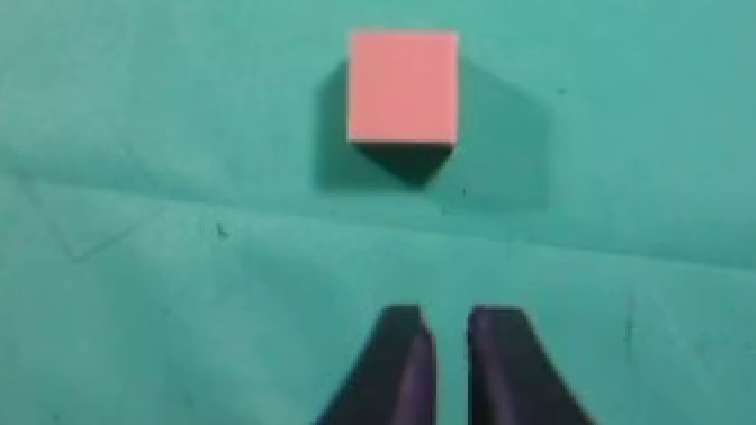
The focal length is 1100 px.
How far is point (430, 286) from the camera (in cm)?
32.8
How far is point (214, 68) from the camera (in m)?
0.335
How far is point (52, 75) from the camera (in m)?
0.333
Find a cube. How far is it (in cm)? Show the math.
Position in the image: (401, 86)
Edge pixels: (403, 146), (406, 33)
Size in the image = sqrt((406 - 403)^2 + (146 - 33)^2) = 113 px
Physical size ≈ 3.1 cm
Distance from the camera = focal length * physical size / size in the image = 1100 * 3.1 / 113 = 30.2 cm
